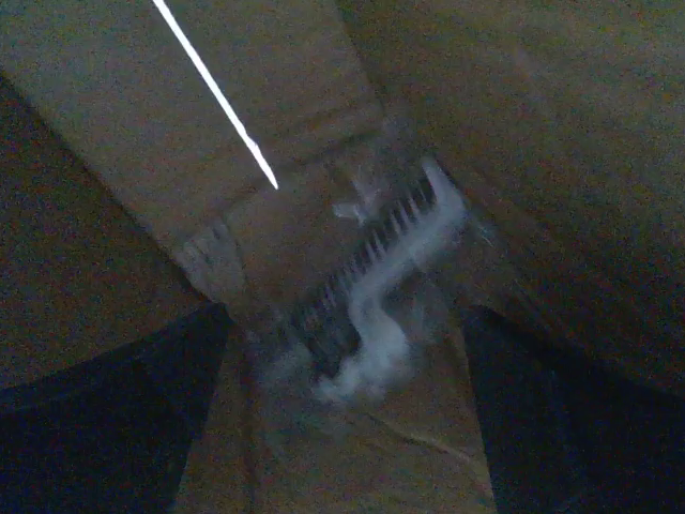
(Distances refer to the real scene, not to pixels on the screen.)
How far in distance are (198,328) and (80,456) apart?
0.179 ft

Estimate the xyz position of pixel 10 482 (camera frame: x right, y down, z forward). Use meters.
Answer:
(-0.043, 0.029, 0.061)

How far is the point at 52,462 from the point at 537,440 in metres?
0.082

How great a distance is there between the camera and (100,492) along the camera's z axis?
0.081m

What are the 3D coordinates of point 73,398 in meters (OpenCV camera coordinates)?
(-0.044, 0.023, 0.078)

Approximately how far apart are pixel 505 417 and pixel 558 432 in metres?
0.029

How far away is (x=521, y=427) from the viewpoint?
96mm

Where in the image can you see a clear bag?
(377, 284)

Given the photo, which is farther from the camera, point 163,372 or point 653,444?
point 163,372

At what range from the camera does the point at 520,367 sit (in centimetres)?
9.6

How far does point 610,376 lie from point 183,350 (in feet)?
0.317

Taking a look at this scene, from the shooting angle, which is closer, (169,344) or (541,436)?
(541,436)

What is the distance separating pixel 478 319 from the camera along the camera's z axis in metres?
0.130

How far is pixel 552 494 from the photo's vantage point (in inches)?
3.16

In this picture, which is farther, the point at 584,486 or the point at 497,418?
the point at 497,418

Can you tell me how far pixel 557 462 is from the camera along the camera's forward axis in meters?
0.079

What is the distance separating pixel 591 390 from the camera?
75 mm

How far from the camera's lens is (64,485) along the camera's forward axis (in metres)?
0.071
